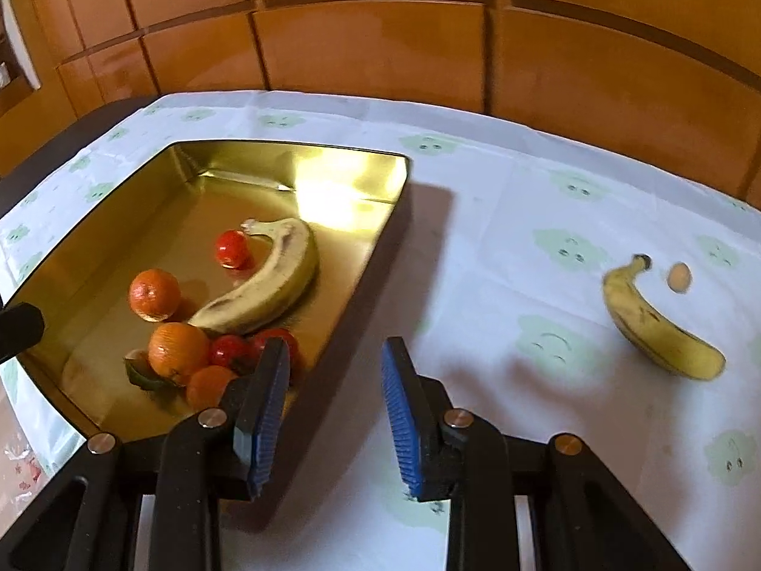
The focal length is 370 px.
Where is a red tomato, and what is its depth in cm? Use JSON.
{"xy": [232, 252], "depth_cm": 27.8}
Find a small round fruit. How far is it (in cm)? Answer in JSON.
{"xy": [178, 348], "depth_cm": 20.3}
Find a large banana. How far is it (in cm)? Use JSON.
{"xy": [280, 283], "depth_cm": 24.0}
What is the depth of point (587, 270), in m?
0.248
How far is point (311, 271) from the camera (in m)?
0.262
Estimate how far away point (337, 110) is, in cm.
48.7
